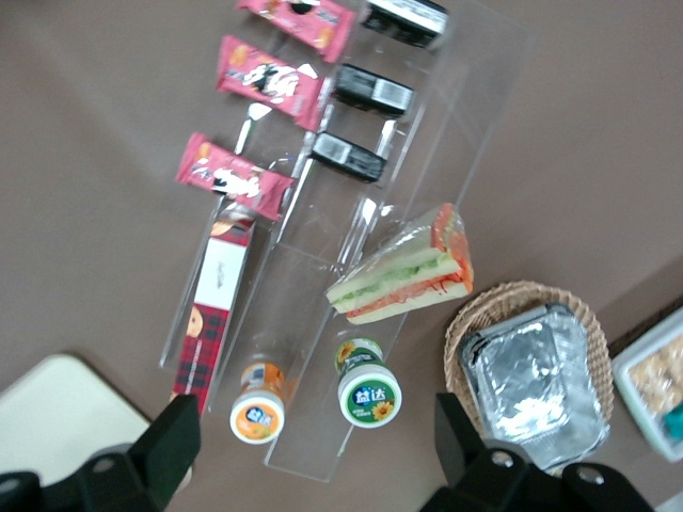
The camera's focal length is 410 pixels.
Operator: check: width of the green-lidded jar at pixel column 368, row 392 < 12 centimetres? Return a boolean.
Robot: True
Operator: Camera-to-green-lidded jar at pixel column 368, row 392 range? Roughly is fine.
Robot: Approximately 36 centimetres.
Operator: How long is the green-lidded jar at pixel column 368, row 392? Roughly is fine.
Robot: Approximately 9 centimetres.
